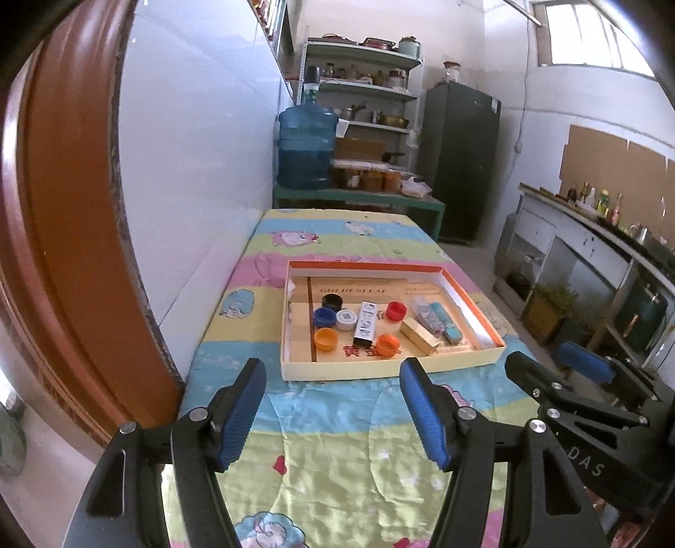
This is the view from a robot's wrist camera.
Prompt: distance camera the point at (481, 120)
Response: 155.4 cm

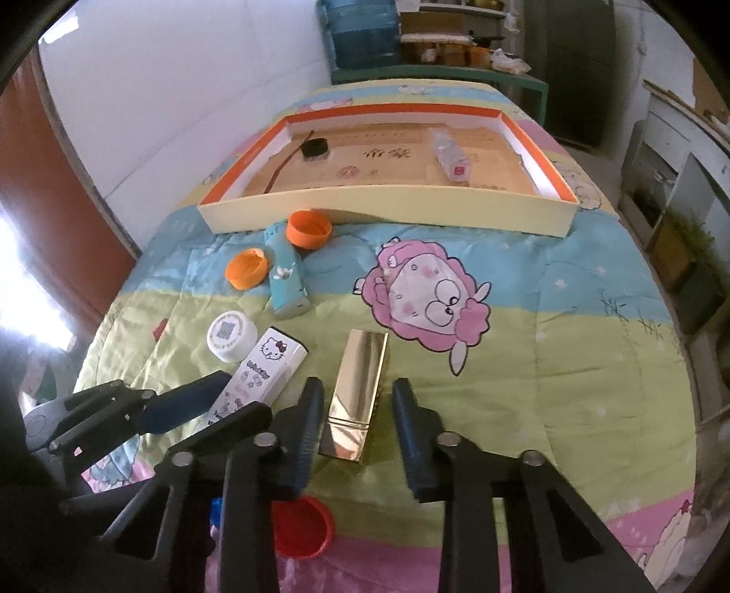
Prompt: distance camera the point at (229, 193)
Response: 23.4 cm

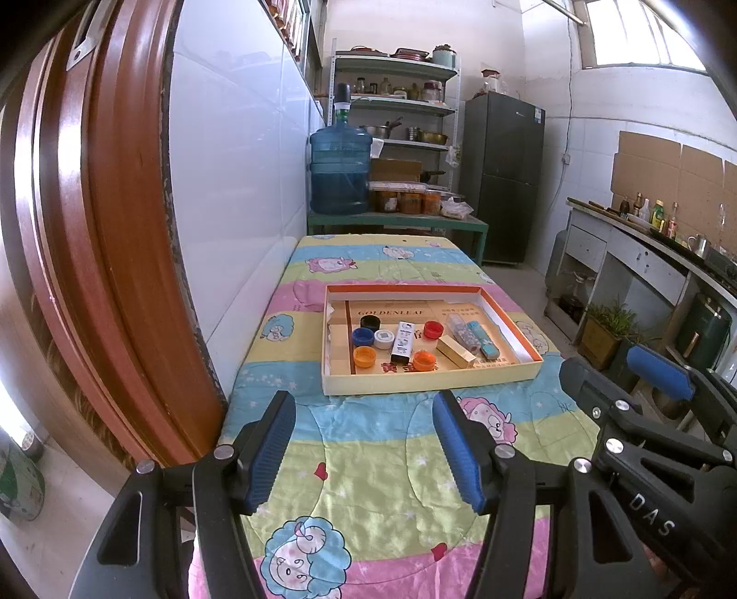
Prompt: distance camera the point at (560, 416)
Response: 29.0 cm

